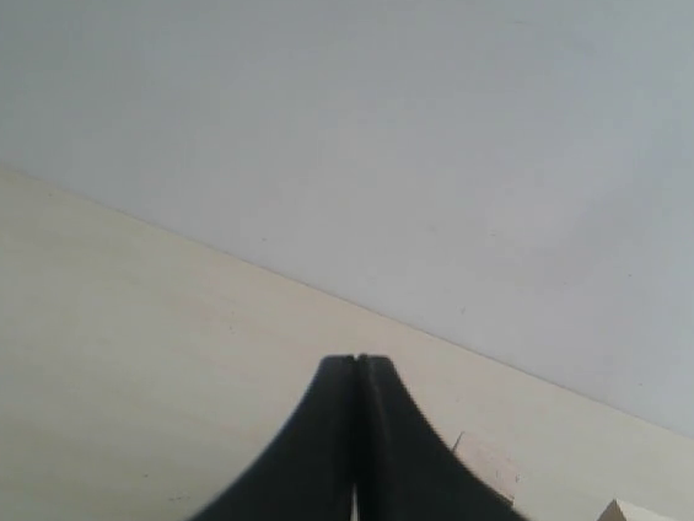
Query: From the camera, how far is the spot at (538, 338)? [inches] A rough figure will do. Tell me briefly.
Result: The spot at (538, 338) sits about 29 inches away.
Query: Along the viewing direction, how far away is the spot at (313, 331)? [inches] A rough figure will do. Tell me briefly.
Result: 25 inches.
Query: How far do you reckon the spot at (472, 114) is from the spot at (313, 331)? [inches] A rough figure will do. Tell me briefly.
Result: 11 inches
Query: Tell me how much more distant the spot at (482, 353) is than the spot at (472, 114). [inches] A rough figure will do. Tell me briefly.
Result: Estimated 5 inches.
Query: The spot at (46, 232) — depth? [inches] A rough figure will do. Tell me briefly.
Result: 23 inches from the camera.
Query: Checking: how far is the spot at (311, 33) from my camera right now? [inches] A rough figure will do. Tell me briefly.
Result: About 23 inches from the camera.
